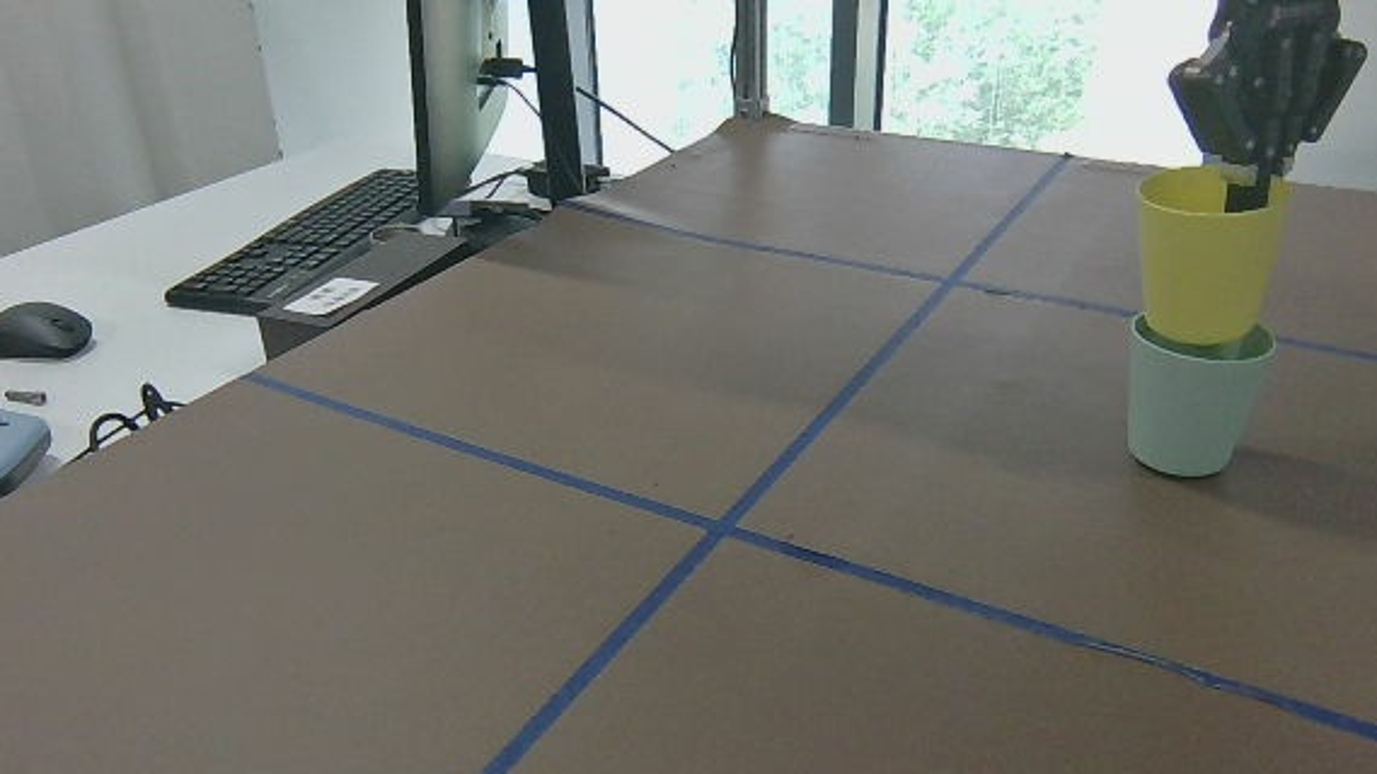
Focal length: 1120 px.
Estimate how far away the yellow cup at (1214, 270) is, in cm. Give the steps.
Physical span ≈ 9.6 cm
Edge pixels: (1214, 170), (1214, 342)
Span in pixels = 342 - 170 = 172 px
Depth = focal length * physical span / span in pixels = 1120 * 9.6 / 172 = 62.5 cm
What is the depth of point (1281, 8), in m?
0.55
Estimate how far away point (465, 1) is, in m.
1.06
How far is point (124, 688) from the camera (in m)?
0.54
